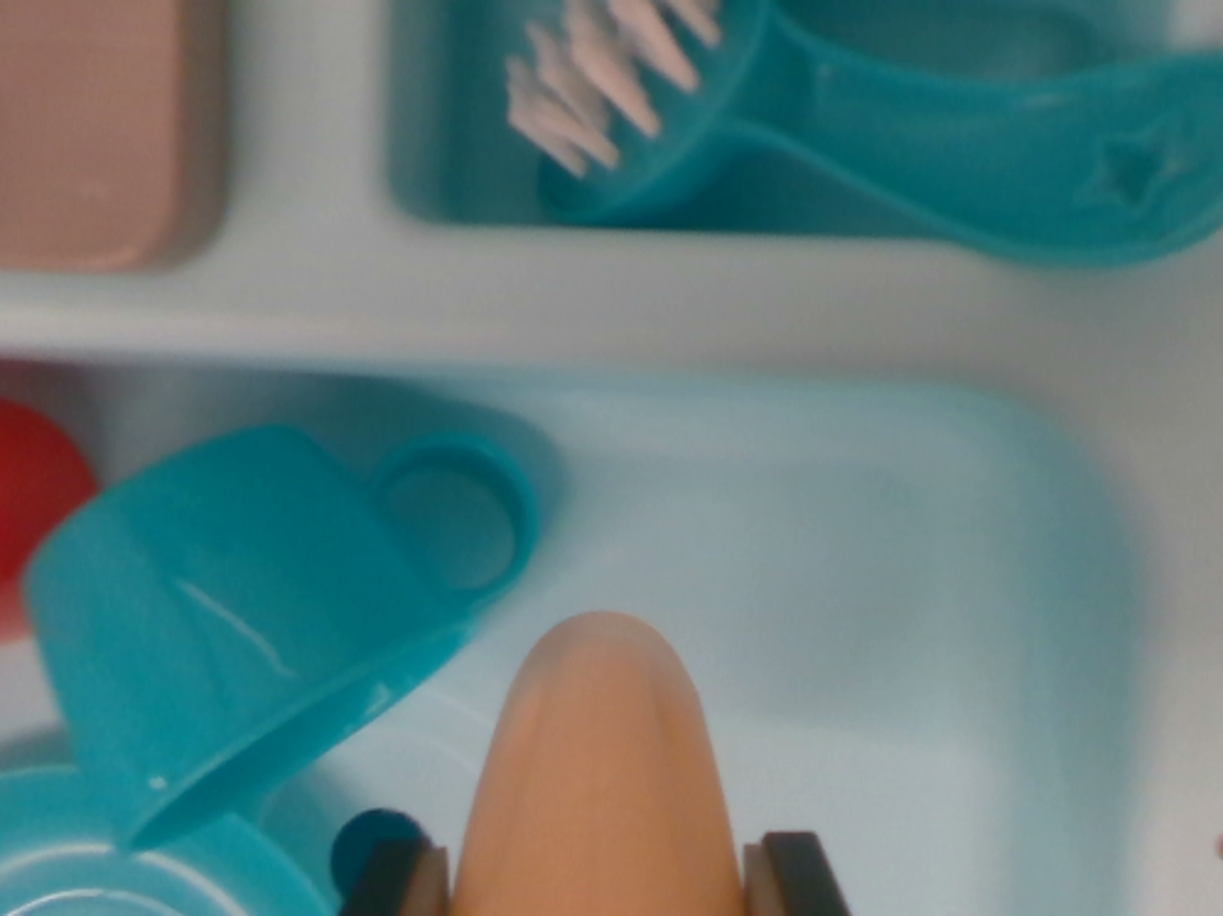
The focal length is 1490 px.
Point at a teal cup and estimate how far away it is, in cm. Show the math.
Location: (244, 597)
Opposite edges: (61, 710), (512, 464)
Apparent size = sqrt((512 - 61)^2 + (710 - 464)^2) = 514 px
True size ≈ 7.3 cm
Depth = focal length * true size / apparent size = 1490 * 7.3 / 514 = 21.2 cm
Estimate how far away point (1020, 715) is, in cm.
22.9
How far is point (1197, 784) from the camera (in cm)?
17.7
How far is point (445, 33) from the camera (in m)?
0.198
